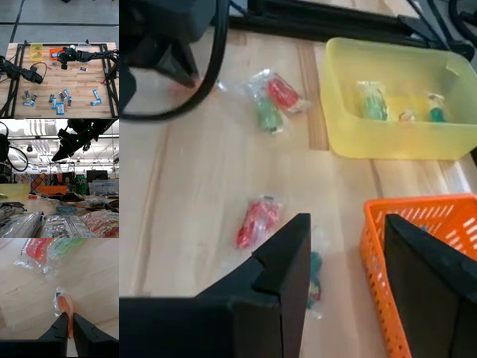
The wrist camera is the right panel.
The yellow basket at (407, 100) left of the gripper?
no
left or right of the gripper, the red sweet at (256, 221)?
left
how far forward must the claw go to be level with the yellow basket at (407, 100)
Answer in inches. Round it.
14 in
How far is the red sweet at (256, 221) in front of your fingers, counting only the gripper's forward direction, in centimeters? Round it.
15 cm
